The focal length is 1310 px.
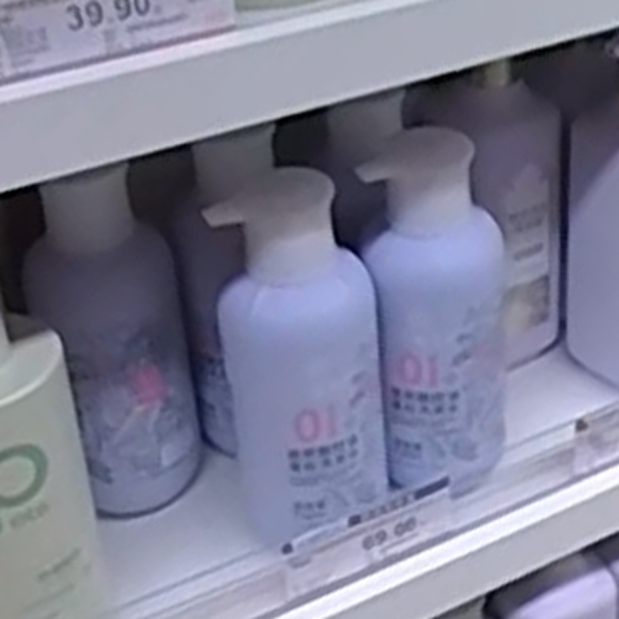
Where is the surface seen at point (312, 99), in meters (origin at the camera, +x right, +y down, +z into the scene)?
(0.001, -0.085, 0.529)

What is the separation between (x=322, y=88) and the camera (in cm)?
52.8

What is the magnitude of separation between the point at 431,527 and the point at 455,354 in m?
0.101

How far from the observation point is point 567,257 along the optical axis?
812 millimetres

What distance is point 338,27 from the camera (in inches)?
20.60

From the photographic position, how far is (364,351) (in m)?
0.673

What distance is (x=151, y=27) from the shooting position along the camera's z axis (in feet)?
1.663

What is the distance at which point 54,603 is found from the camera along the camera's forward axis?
0.642 meters

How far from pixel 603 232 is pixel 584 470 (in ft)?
0.469

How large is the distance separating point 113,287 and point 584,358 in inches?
13.06

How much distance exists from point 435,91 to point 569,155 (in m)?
0.090

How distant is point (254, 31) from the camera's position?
1.708ft

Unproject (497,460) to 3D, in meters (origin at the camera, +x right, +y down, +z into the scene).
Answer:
(0.107, 0.085, 0.748)

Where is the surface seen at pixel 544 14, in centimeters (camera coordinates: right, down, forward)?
(10.4, -13.1, 56.8)

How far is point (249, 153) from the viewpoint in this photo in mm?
711

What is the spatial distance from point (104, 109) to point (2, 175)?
0.044 metres

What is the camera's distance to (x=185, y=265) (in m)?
0.707
